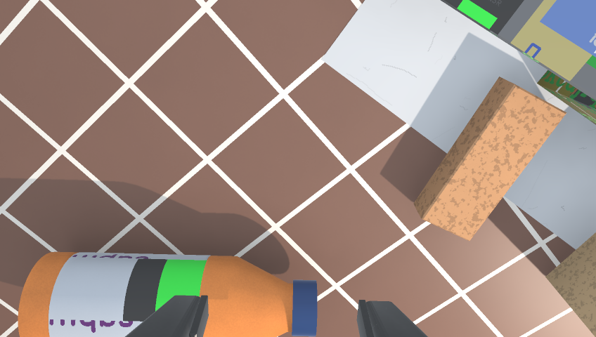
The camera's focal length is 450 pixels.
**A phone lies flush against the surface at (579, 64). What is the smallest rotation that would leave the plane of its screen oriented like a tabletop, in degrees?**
20 deg

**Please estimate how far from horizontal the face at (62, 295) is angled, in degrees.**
48 deg

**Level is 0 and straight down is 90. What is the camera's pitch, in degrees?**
67 deg

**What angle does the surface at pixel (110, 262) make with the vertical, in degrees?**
1 deg

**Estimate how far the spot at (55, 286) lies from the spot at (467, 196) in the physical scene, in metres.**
0.214 metres

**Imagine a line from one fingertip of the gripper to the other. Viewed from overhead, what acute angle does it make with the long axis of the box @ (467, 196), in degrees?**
66 deg

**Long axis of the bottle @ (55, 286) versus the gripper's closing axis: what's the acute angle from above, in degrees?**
1 deg

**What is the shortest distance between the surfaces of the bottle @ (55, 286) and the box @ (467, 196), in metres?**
0.067 metres

